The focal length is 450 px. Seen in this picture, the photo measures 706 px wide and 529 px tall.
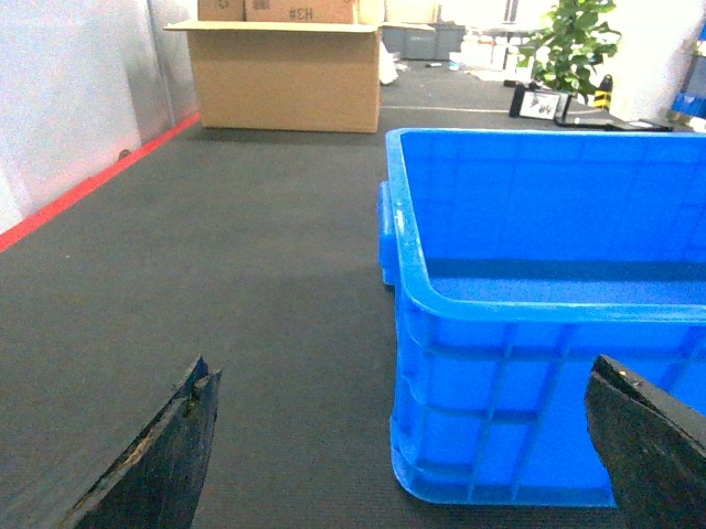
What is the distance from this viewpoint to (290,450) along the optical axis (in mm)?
332

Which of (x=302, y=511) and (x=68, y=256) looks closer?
(x=302, y=511)

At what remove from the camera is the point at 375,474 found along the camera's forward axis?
0.316 metres

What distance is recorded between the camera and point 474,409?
0.820 feet

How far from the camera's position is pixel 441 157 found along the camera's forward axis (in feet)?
1.604

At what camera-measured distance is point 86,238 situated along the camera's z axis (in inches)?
24.67

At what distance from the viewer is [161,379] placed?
391mm

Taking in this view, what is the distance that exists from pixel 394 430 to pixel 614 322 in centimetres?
17.6

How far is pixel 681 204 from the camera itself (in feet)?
1.686

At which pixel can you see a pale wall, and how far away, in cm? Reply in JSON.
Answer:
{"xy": [66, 89], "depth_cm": 79.1}

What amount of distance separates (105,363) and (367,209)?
446 mm

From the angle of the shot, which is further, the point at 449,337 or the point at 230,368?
the point at 230,368

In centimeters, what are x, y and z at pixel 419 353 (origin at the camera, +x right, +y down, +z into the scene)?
(3.0, 4.1, 23.7)

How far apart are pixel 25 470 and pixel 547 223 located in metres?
0.543

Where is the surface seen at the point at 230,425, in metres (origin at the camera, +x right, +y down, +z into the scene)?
(-0.104, 0.118, 0.349)

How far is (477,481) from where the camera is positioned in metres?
0.283

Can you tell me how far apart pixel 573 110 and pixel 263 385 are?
151.5 centimetres

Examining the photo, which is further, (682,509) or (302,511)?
(302,511)
